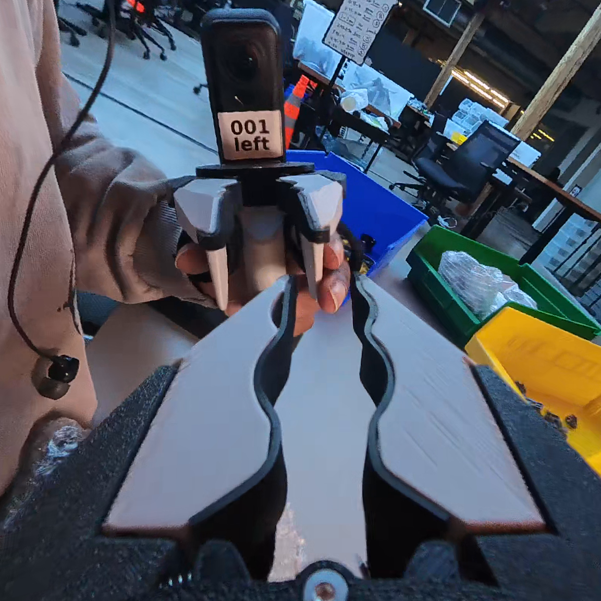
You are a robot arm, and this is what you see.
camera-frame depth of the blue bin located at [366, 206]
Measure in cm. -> Around 75.3 cm.
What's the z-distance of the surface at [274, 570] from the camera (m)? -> Approximately 0.240 m.
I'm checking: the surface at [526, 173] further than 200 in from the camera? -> No.
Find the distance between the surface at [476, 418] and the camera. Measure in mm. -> That's 78 mm.
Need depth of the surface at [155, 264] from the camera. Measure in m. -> Close to 0.333 m.
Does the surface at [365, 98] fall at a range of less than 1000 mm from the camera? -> No.
